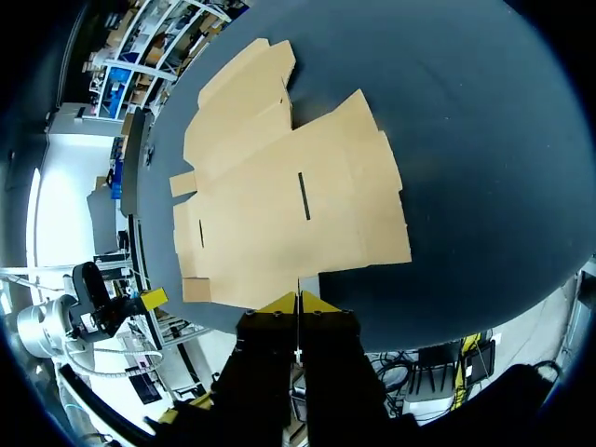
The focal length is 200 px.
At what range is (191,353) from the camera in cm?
226.6

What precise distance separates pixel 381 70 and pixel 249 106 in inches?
6.54

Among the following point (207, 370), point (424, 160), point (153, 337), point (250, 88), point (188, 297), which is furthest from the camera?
point (207, 370)

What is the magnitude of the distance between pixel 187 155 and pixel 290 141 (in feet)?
0.794

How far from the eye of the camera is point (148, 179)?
0.518 metres

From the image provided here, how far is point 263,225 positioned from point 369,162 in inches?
4.85

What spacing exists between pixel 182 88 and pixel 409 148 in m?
0.606

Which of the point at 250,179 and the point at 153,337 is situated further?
the point at 153,337

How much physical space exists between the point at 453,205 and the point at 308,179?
0.400 feet

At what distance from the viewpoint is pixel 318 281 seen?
166 millimetres

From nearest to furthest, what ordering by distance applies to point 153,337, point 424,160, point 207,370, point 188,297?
point 424,160
point 188,297
point 153,337
point 207,370

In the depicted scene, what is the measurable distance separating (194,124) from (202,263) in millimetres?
262

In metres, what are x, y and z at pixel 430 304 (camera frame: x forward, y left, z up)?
(0.115, -0.099, -0.061)

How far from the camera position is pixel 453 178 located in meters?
0.106

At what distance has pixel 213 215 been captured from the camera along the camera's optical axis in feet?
0.841

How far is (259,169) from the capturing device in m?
0.205

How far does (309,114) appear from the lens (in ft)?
0.558

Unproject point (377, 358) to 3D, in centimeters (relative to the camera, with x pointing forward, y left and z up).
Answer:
(70.2, -36.0, -62.7)

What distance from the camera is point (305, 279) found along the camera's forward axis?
0.567 ft

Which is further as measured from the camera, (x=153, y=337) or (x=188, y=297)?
(x=153, y=337)

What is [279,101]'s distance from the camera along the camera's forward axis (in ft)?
0.608

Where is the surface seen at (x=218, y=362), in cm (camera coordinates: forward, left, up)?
(177.0, 98.0, -166.3)

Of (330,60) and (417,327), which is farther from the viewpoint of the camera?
(330,60)
